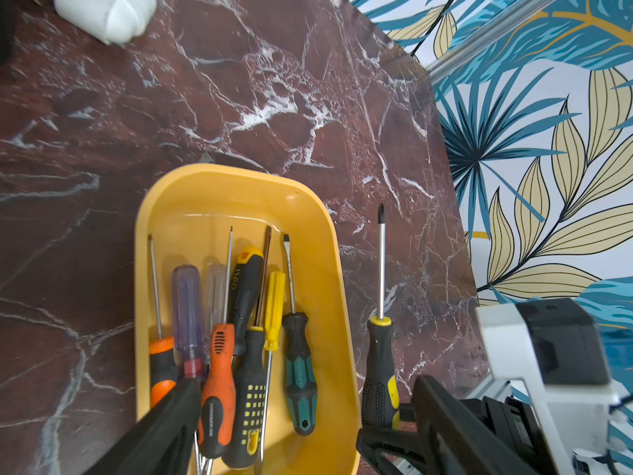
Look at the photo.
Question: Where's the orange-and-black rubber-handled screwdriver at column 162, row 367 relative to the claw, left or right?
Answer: Left.

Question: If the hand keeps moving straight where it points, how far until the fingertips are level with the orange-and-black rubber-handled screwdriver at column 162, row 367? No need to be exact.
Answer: 0.06 metres.

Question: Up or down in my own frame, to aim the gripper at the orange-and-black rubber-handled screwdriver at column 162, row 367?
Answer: Down.

